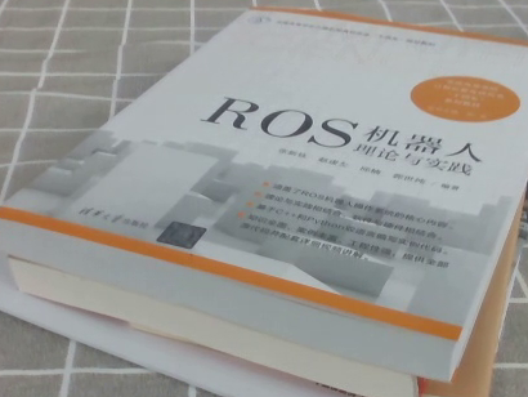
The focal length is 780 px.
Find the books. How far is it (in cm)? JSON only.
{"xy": [296, 210], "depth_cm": 29.6}
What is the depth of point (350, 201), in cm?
29.9
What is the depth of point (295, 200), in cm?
30.2
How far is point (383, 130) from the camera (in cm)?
34.3
